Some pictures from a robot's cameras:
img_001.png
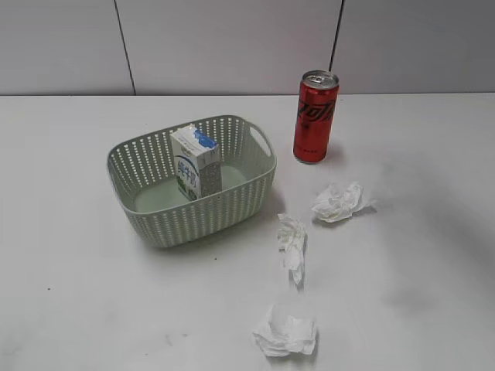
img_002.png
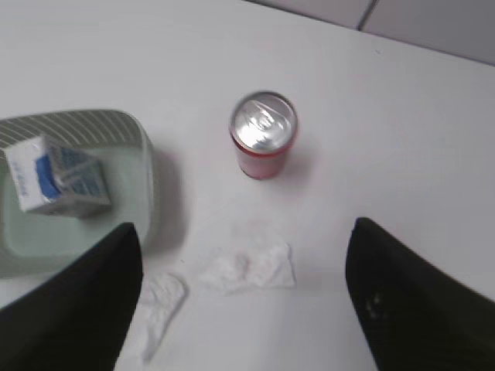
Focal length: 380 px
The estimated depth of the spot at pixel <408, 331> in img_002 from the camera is 82 millimetres.
